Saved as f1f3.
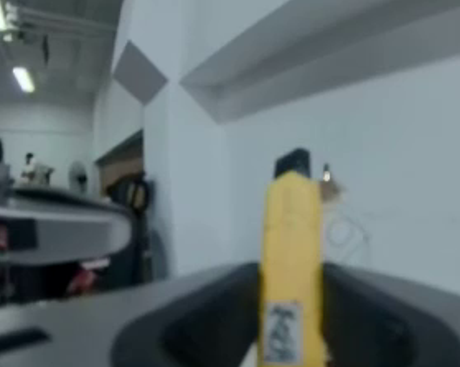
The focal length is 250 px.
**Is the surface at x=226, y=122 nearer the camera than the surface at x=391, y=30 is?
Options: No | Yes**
No

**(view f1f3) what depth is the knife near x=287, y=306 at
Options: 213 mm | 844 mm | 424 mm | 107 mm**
107 mm

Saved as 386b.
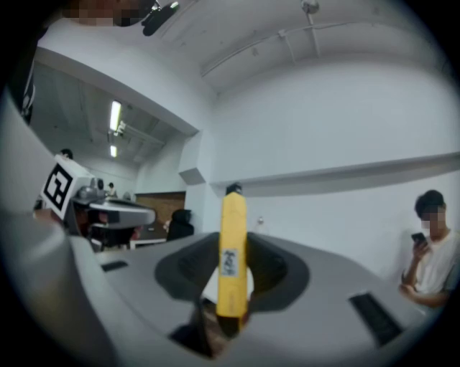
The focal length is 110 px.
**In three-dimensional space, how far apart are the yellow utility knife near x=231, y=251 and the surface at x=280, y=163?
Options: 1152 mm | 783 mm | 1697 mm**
783 mm

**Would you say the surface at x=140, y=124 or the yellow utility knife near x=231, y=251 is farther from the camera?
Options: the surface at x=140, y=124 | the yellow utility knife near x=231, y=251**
the surface at x=140, y=124

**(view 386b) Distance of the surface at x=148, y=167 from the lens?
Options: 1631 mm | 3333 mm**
3333 mm

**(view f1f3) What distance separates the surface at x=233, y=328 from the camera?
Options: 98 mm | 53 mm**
98 mm

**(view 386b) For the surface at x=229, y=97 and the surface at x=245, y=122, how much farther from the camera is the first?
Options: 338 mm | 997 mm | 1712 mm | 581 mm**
338 mm

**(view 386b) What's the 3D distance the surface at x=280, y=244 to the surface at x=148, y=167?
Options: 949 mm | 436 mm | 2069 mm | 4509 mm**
4509 mm

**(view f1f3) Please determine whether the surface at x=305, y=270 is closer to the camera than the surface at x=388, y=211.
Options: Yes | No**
Yes

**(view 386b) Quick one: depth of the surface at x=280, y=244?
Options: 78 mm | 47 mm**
78 mm

